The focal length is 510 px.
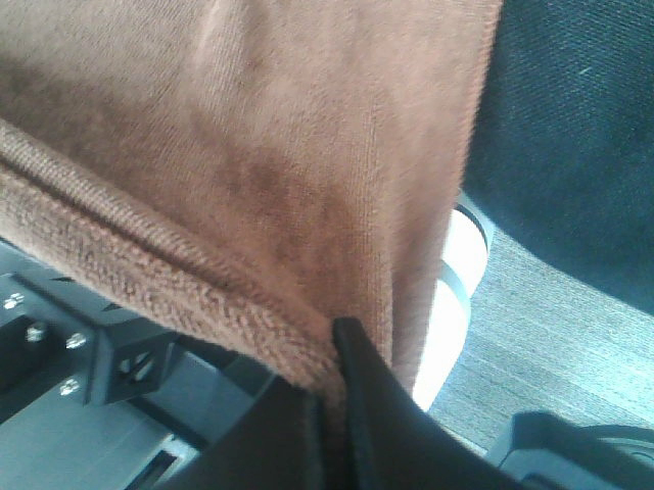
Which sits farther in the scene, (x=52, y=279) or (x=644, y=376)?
(x=644, y=376)

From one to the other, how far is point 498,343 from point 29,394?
3.892 ft

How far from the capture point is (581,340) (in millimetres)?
1216

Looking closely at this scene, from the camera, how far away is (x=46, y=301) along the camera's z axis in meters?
0.305

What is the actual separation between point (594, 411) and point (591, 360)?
0.510ft

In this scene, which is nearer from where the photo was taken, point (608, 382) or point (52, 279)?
point (52, 279)

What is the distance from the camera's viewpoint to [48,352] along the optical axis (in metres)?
0.308

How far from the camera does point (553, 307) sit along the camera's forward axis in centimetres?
120.2

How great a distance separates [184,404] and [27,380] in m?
0.128

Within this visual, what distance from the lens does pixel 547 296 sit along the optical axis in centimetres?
119.3

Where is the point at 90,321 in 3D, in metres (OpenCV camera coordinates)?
(-0.140, 0.056, 0.306)

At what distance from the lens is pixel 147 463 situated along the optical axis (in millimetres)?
380

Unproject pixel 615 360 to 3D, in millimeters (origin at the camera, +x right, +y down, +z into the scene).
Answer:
(675, 313, 1209)

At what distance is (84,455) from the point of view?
13.76 inches

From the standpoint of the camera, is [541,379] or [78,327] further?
[541,379]

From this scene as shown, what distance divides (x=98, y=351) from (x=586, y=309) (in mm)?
1137

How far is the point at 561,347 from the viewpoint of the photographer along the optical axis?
4.077 ft

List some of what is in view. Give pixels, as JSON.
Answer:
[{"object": "towel", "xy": [255, 134]}]
